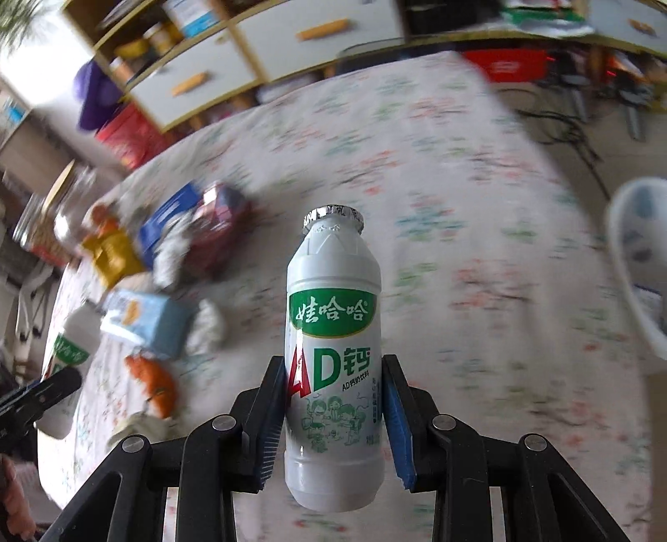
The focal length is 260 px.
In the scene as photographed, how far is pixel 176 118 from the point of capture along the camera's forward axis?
725mm

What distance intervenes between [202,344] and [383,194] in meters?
0.205

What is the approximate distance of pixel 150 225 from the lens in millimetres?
295

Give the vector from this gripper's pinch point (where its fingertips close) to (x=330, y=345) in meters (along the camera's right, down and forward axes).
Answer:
(-0.001, -0.016, -0.042)

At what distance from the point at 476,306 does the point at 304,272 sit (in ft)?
0.445

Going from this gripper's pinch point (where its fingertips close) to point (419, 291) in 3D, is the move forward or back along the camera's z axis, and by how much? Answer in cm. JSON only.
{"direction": "forward", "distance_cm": 6.5}

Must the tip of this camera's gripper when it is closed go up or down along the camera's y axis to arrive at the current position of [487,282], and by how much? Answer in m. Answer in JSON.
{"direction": "up", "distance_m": 0.033}

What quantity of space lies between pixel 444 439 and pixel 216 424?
0.061 meters

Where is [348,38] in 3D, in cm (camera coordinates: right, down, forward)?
(4.6, -58.6, 52.4)

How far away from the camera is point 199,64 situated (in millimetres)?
573

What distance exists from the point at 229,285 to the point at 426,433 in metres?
0.223

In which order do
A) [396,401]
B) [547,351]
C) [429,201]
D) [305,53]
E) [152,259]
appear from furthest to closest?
1. [305,53]
2. [152,259]
3. [429,201]
4. [547,351]
5. [396,401]

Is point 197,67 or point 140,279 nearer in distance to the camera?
point 140,279

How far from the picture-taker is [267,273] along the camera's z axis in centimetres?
24.5

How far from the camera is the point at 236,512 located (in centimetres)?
15.6

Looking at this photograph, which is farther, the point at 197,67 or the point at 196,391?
the point at 197,67

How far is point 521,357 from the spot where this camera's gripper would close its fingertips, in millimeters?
125

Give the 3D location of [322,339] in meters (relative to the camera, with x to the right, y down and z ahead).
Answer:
(-0.002, 0.019, 0.088)

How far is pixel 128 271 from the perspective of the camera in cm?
27.3

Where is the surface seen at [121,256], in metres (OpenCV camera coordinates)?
(-0.251, -0.026, 0.278)

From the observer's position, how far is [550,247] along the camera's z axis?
0.155m

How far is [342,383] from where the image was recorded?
3.33 inches

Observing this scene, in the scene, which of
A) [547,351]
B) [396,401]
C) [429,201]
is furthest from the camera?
[429,201]

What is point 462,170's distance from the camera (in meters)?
0.201

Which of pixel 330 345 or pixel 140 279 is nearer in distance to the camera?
pixel 330 345

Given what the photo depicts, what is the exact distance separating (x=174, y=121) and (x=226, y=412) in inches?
36.18

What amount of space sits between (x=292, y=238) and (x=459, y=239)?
5.56 inches
